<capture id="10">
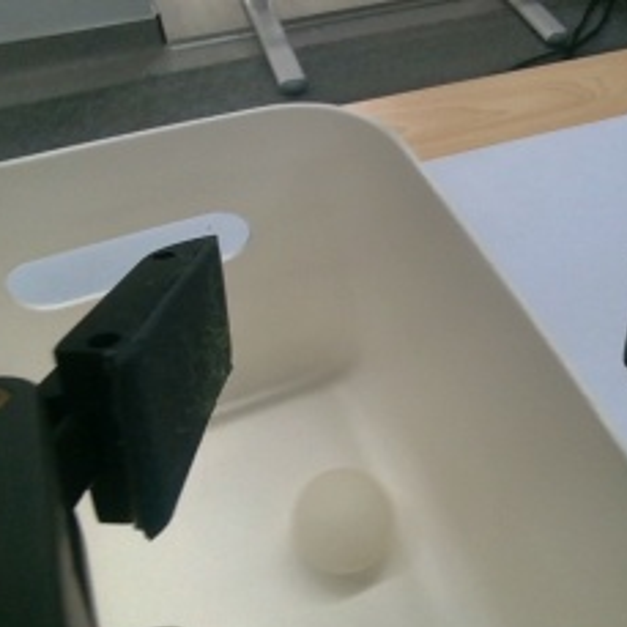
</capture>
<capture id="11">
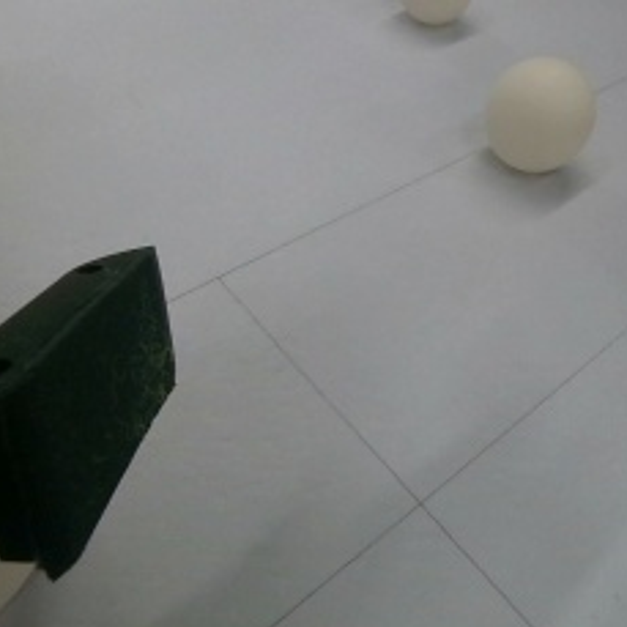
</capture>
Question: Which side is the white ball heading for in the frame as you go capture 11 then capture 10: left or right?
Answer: Left.

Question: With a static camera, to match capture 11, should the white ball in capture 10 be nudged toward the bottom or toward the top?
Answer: Toward the top.

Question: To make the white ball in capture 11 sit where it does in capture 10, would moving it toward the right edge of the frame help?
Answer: No.

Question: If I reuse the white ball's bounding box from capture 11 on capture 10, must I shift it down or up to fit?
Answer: Down.

